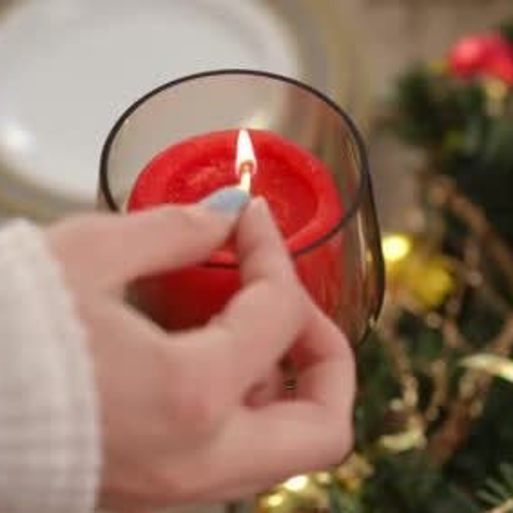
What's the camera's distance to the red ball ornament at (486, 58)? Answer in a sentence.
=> Along the camera's viewing axis, the red ball ornament at (486, 58) is 33.3 inches out.
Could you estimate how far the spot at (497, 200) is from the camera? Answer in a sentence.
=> As far as I can tell, the spot at (497, 200) is 33.2 inches from the camera.
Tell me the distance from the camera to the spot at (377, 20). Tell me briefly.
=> The camera depth at the spot at (377, 20) is 37.4 inches.
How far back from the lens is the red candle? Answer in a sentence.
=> The distance between the lens and the red candle is 21.5 inches.
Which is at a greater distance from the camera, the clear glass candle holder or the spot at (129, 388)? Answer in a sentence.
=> In this photo, of the clear glass candle holder and the spot at (129, 388), the more distant one is the clear glass candle holder.
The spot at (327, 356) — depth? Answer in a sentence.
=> The camera is separated from the spot at (327, 356) by 20.3 inches.
